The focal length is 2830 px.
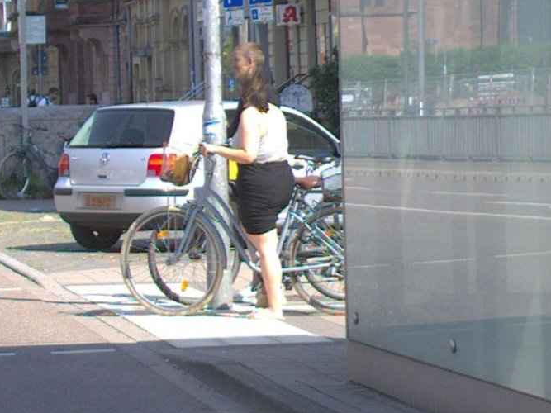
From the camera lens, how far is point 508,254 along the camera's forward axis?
35.5ft

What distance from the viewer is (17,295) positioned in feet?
68.2

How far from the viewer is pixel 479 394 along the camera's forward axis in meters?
11.1

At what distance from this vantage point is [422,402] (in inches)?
470

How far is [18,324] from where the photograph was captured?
18084mm

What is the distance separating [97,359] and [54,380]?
46.6 inches

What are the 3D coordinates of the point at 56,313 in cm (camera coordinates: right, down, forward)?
(-145, 71, 1887)

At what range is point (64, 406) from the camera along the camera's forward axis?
1322 cm

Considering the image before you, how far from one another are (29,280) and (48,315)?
4.11 metres

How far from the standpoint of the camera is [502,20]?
10652 millimetres

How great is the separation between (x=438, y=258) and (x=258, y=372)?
2234 mm

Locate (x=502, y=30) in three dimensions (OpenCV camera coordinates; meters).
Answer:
(0.86, -0.67, 10.73)

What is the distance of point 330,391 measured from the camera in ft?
41.5

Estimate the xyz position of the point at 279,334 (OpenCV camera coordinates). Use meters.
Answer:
(0.03, 0.76, 16.83)

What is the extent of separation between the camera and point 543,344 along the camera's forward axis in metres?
10.3
